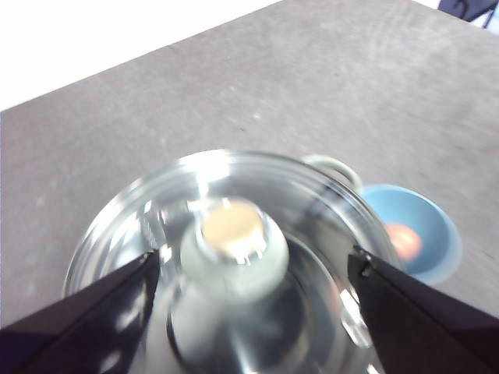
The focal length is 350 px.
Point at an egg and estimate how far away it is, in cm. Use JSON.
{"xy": [408, 245], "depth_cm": 38.6}
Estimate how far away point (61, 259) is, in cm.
41.3
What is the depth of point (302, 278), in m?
0.34
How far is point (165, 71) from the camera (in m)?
0.64
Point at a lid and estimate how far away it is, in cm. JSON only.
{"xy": [255, 231], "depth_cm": 21.4}
